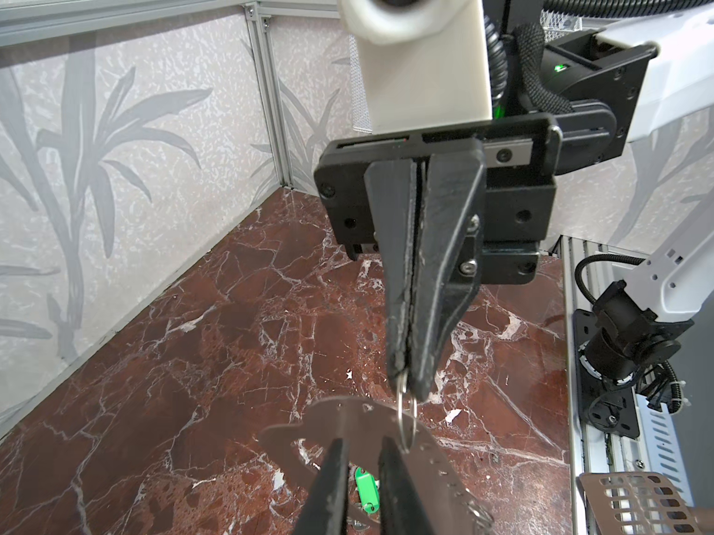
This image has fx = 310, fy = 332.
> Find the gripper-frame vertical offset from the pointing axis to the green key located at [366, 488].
down 29.6 cm
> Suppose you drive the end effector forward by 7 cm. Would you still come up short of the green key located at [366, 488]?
yes
